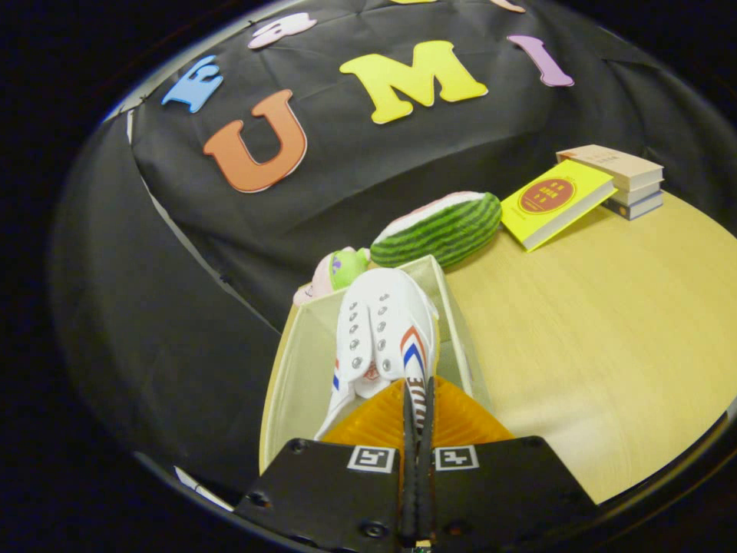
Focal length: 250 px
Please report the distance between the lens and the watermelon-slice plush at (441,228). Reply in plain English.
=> From the lens, the watermelon-slice plush at (441,228) is about 16.8 in away.
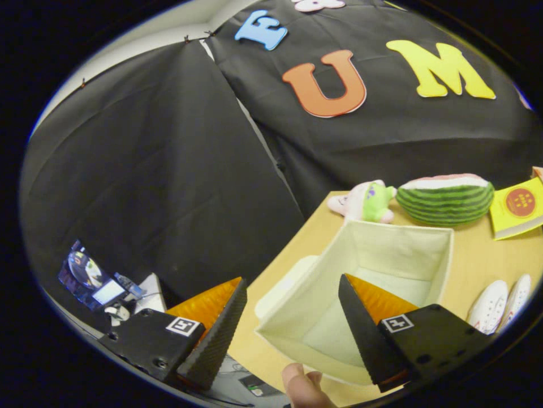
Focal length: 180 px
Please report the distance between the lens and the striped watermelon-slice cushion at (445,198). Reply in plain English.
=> From the lens, the striped watermelon-slice cushion at (445,198) is about 10.5 in away.
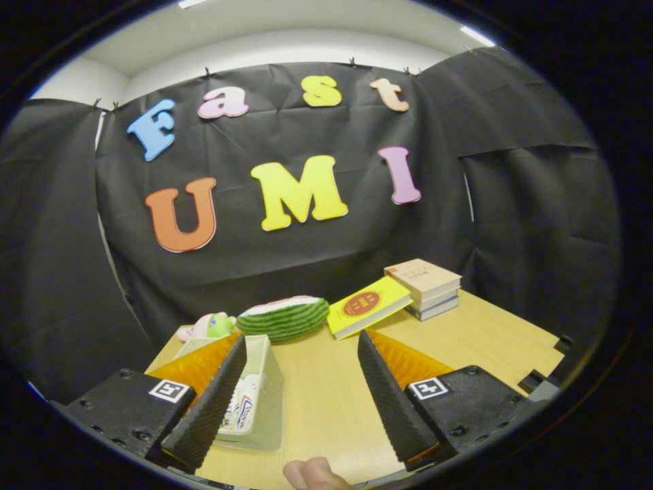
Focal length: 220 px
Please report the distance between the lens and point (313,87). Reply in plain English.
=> From the lens, point (313,87) is about 31.1 in away.
